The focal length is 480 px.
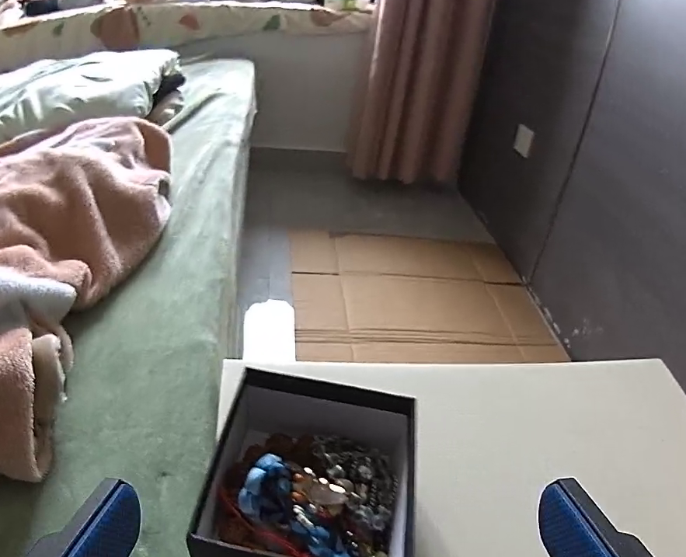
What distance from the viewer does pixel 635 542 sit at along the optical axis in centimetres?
7.0

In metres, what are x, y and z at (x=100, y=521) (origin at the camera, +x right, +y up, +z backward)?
(-0.050, -0.048, -0.079)

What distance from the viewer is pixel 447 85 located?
1.591 metres

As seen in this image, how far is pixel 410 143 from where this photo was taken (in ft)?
5.426

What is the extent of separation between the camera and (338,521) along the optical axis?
229 mm

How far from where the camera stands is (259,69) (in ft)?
5.188

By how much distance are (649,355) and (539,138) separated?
72.9cm

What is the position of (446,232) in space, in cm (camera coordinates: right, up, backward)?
(34.2, 15.6, -156.7)

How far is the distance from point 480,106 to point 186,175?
136.3 cm

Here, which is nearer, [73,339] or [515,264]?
[73,339]

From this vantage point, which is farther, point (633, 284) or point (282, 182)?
point (282, 182)

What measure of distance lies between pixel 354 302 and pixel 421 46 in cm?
92.1

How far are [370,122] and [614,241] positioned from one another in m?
0.924

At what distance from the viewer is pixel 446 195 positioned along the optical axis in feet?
6.001

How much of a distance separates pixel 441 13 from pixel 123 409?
1541 mm

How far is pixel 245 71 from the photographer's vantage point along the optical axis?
1317mm

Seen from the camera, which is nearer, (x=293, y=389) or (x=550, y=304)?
(x=293, y=389)

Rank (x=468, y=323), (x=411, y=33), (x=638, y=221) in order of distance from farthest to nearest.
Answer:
1. (x=411, y=33)
2. (x=468, y=323)
3. (x=638, y=221)

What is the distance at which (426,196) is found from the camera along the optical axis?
179.1 cm

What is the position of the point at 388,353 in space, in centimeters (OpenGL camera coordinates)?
(10.2, -16.5, -105.3)

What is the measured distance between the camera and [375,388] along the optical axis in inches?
14.03

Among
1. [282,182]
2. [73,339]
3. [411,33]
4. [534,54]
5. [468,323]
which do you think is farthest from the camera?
[282,182]

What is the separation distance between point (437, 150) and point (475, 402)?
1.515 m
